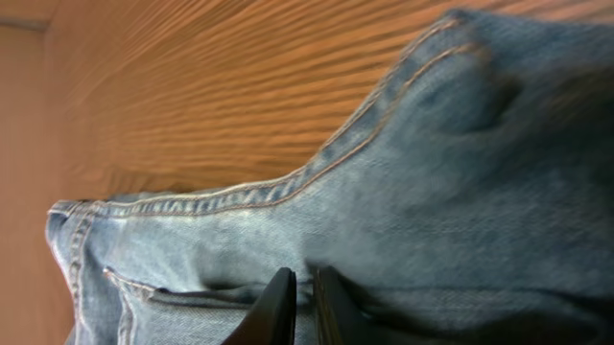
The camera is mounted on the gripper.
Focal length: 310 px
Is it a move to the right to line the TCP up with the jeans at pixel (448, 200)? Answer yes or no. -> Yes.
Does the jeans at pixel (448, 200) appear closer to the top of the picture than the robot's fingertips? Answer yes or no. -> Yes.
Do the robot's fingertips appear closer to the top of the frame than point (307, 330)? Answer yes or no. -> Yes.
